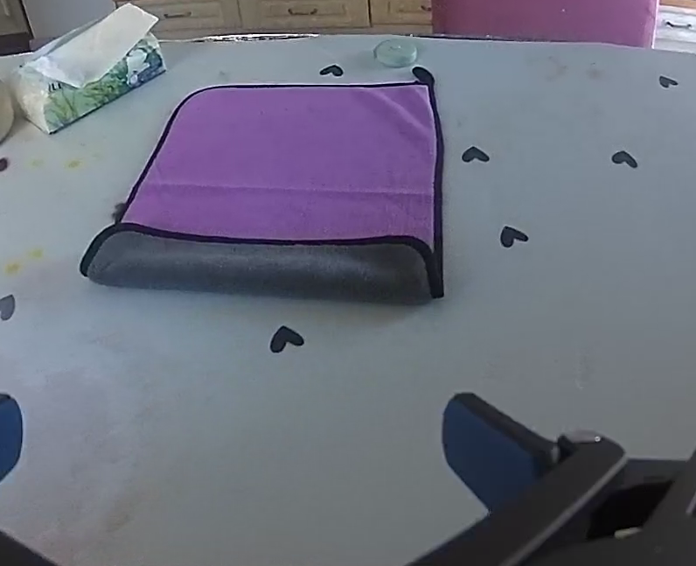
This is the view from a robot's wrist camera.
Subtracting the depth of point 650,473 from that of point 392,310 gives 411 millimetres.
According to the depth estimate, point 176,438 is 427 millimetres from the camera.
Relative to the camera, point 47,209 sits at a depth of 596 millimetres.
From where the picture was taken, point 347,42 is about 792 millimetres away.
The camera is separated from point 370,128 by 652 millimetres.
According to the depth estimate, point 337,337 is 483 millimetres from the camera.
